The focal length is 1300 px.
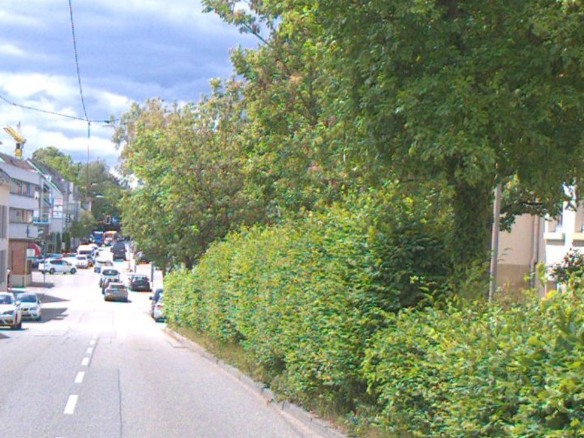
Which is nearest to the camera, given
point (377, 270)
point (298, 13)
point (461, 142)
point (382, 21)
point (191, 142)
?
point (461, 142)

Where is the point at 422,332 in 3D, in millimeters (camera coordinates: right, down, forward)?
(1134, 953, 11449)

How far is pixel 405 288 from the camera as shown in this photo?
13.3m

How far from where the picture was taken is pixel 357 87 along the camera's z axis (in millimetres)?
13152

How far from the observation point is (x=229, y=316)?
1094 inches

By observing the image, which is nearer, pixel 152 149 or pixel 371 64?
pixel 371 64

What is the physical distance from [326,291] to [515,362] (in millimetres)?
7275

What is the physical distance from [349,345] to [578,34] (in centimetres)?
411

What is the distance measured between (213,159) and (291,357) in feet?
75.6

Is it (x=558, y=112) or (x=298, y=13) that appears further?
(x=298, y=13)

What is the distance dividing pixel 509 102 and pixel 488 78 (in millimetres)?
874

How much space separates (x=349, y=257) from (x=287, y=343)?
12.6ft

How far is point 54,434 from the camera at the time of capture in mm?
13426

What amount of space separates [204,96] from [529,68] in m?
32.9

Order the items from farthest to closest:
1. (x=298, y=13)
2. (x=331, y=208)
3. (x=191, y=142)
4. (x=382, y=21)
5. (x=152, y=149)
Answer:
(x=152, y=149)
(x=191, y=142)
(x=331, y=208)
(x=298, y=13)
(x=382, y=21)

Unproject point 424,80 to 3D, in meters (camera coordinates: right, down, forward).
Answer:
(1.17, -1.17, 11.75)

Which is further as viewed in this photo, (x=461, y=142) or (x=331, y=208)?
(x=331, y=208)

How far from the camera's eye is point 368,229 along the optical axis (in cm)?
1435

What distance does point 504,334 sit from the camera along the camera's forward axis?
30.3 feet

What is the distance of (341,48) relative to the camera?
14.4 meters

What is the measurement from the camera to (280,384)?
19.0m

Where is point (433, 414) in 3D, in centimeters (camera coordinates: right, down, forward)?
(117, 153, 1075)

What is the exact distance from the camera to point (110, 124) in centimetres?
5406
